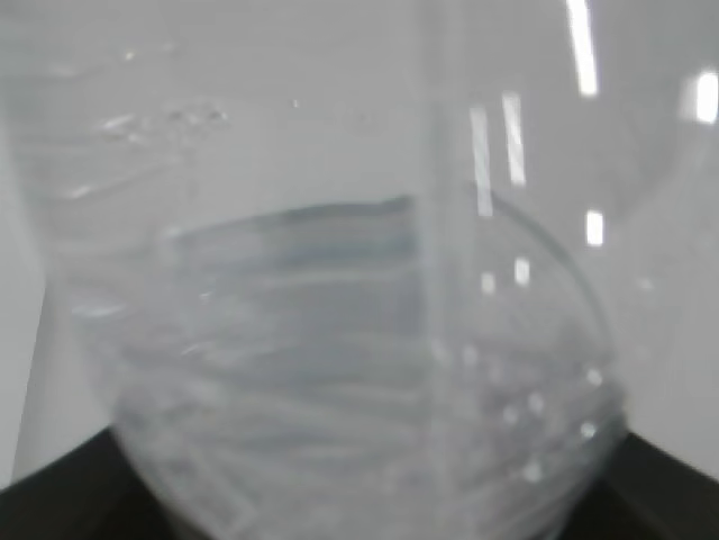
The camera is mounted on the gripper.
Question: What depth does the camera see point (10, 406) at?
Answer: 0.363 metres

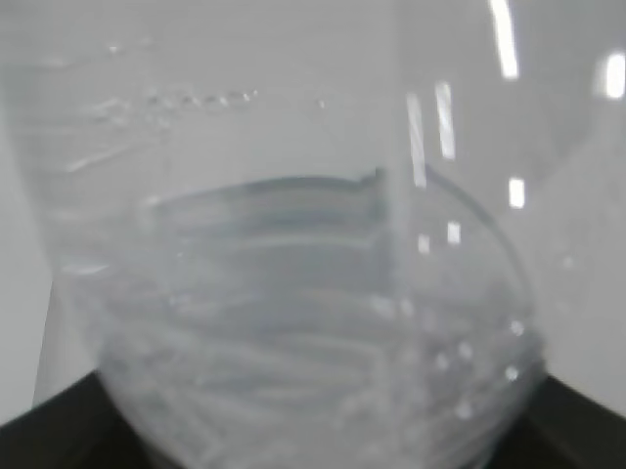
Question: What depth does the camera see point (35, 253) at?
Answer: 0.424 metres

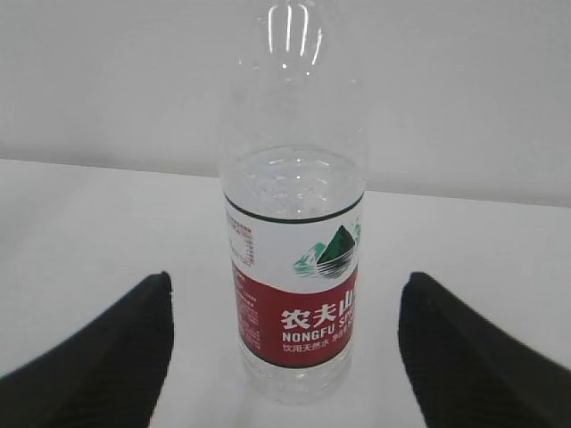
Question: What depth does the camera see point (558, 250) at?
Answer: 0.339 metres

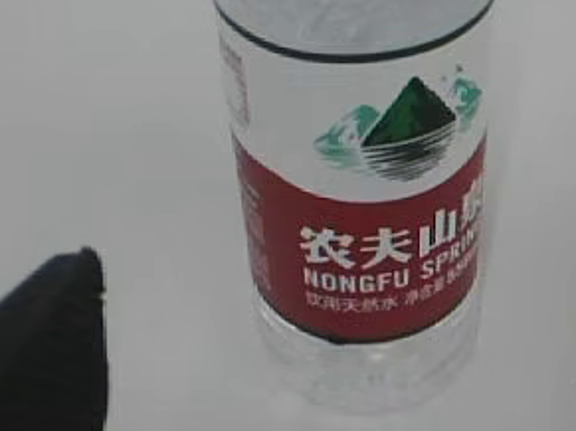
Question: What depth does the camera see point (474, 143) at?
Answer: 0.217 metres

